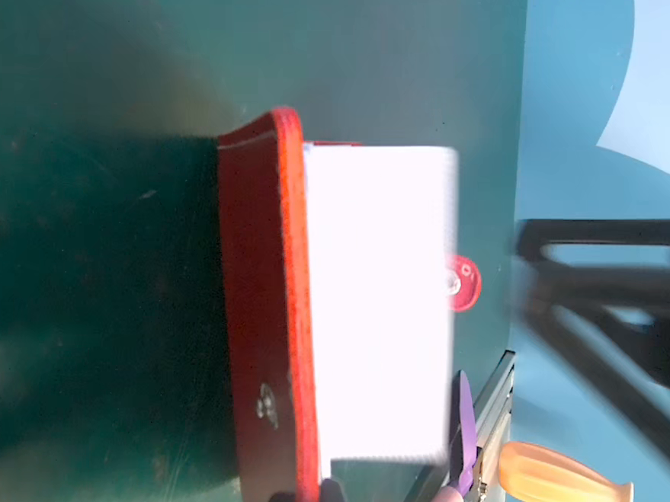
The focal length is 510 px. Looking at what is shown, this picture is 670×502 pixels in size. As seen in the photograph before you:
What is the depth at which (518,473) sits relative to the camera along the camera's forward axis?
1.945 feet

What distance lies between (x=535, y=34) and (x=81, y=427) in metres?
0.578

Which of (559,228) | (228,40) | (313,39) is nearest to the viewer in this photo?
(228,40)

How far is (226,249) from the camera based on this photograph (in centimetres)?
14.0

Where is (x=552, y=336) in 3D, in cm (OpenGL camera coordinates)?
(6.4, -2.3, -16.1)

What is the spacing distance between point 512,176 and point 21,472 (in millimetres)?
510

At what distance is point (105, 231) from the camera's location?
0.109m

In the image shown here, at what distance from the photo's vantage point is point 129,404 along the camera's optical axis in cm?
12.3

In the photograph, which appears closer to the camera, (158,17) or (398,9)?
(158,17)

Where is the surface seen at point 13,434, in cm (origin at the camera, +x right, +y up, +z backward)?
(-6.2, -3.3, -9.8)

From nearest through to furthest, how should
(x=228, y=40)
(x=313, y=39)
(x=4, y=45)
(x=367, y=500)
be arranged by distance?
(x=4, y=45), (x=228, y=40), (x=313, y=39), (x=367, y=500)

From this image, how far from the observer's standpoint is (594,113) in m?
0.559

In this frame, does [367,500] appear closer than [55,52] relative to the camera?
No

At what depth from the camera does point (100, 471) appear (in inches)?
4.66

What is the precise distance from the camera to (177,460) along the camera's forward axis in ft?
0.462

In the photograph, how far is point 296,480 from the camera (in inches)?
3.54

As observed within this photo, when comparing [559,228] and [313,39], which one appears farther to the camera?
[559,228]

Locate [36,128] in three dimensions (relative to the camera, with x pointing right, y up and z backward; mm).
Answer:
(-57, 22, -92)

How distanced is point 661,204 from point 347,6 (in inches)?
19.79

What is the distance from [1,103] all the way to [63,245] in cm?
2.9

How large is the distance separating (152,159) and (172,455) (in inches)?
2.88

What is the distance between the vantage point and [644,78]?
536mm
